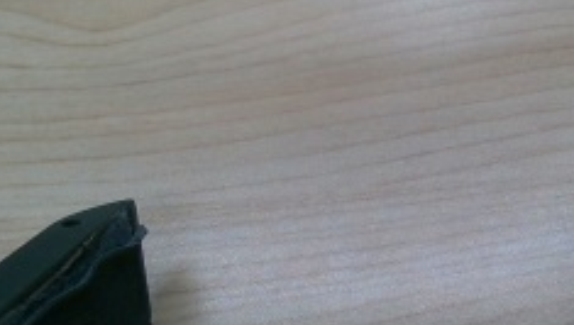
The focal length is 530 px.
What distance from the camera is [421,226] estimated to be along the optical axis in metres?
0.099

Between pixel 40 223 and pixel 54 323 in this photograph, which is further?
pixel 40 223

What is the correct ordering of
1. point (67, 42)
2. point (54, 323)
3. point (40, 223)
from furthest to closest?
point (67, 42) > point (40, 223) > point (54, 323)

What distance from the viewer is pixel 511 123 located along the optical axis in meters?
0.108

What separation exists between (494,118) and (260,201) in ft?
0.170

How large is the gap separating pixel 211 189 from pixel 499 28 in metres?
0.075

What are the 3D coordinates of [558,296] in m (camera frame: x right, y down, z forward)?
(0.049, 0.024, 0.089)

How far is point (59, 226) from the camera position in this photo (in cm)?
8.0

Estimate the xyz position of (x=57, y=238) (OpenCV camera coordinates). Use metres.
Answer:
(-0.031, 0.011, 0.076)

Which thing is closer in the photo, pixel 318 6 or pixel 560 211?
pixel 560 211

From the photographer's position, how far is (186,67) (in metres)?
0.124

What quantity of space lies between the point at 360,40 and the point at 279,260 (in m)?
0.055

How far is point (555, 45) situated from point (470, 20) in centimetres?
2.0

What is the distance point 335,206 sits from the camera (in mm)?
103

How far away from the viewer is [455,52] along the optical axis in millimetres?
118

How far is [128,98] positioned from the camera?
4.79 inches

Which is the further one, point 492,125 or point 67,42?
point 67,42

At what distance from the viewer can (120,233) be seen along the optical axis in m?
0.081

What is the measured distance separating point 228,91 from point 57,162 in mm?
38

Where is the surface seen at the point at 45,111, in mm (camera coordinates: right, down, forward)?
(-51, -11, 123)

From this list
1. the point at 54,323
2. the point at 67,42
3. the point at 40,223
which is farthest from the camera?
the point at 67,42

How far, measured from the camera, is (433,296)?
0.302 feet

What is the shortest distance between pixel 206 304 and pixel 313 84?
0.052m
